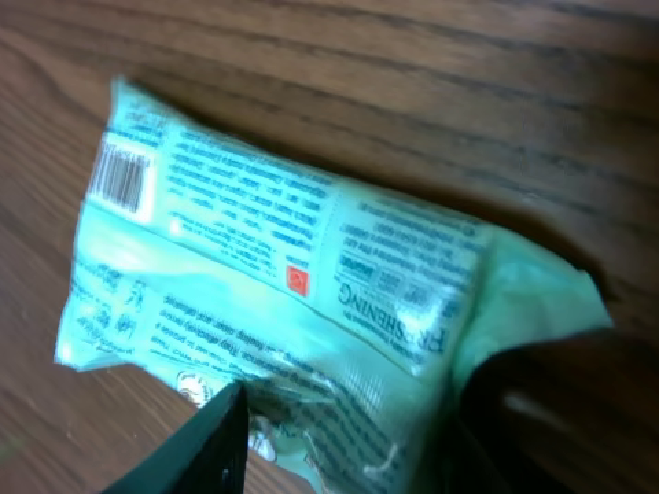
**To put the barcode at the image centre by sliding the object itself, should it move right or left?**
right

**Suppose the green packet at pixel (275, 276) is moved to where the barcode now sits. Which way does it go in the image, left or right?**
left

**If y increases upward from the bottom of the image, is the y of the barcode minus the y of the green packet at pixel (275, 276) negative or positive?**
positive

